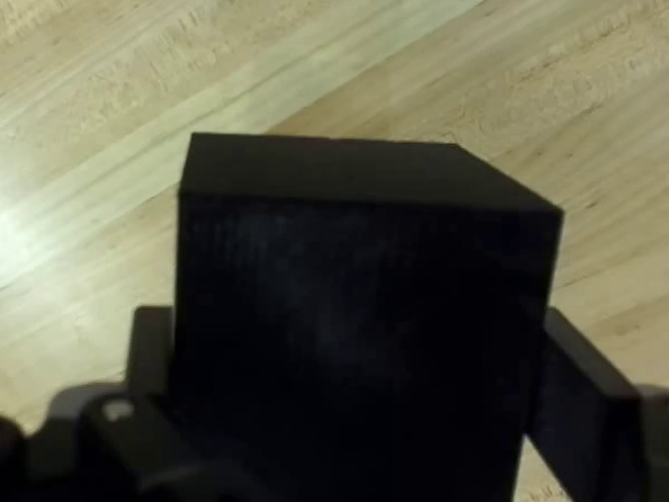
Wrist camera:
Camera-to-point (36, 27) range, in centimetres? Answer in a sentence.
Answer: The z-distance from the camera to point (36, 27) is 30 cm.
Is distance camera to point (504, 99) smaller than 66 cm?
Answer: Yes
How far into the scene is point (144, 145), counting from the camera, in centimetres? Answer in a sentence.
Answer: The photo places point (144, 145) at a depth of 32 cm.
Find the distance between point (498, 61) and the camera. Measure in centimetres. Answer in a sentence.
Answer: Relative to the camera, point (498, 61) sits at a depth of 31 cm.
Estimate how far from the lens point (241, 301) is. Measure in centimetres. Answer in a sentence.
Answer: Point (241, 301) sits 14 cm from the camera.
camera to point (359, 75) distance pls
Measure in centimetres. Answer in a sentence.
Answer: Point (359, 75) has a depth from the camera of 31 cm.
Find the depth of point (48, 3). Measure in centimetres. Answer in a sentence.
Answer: From the lens, point (48, 3) is about 30 cm away.
